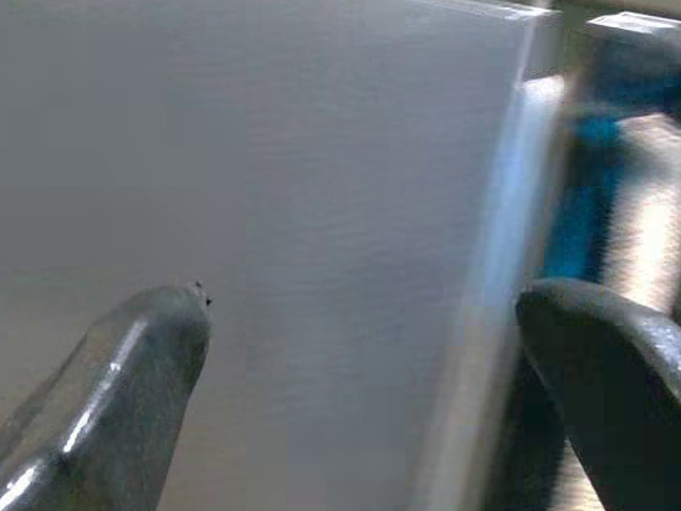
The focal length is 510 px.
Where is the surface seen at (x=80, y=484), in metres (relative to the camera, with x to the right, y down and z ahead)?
(-0.030, 0.027, 0.059)

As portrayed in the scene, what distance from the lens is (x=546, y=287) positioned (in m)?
0.09

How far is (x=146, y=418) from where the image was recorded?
2.80 inches

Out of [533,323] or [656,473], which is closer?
[656,473]

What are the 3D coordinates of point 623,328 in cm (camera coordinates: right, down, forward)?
(4.0, 1.0, 7.3)

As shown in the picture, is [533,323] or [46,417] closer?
[46,417]

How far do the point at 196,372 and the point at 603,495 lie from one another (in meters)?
0.07

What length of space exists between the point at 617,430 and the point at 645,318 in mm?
17

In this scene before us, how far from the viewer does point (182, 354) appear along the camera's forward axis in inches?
3.35

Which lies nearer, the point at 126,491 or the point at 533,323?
the point at 126,491

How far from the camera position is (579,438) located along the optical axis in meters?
0.08

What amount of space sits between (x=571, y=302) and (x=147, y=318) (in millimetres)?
67

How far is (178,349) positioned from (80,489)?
27mm

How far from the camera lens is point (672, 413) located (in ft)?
0.21

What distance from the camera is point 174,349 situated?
82 millimetres

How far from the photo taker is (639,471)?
71mm

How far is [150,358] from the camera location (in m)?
0.07

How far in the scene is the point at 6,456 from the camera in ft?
0.18

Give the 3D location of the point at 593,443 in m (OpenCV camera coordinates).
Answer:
(0.039, 0.029, 0.079)

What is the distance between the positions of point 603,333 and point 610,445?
1.6cm

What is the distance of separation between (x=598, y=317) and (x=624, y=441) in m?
0.02
